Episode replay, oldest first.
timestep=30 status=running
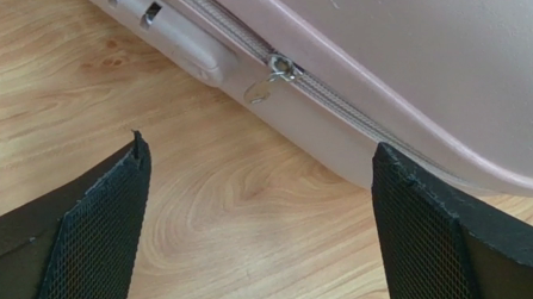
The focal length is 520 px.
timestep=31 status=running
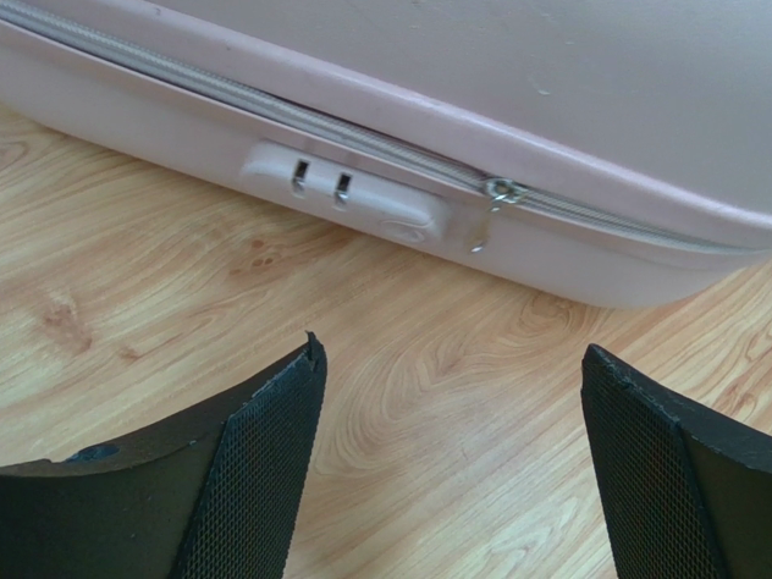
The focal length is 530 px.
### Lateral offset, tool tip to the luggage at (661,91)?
5.6 cm to the right

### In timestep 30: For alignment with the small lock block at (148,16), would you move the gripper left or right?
Left

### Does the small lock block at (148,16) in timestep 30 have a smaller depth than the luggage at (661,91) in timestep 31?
Nope

